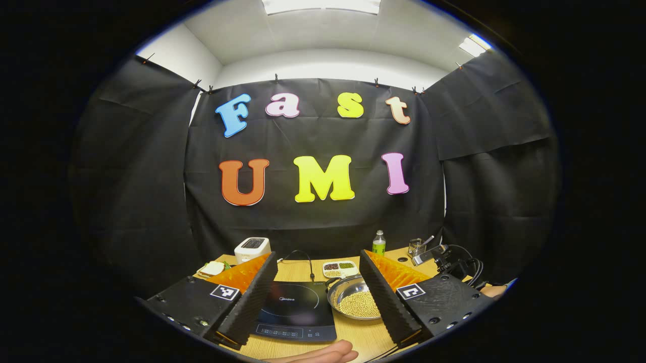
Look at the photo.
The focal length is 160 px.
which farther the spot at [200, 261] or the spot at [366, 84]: the spot at [366, 84]
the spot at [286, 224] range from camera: 0.857 m
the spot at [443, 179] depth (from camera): 0.876 m
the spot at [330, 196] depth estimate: 0.911 m
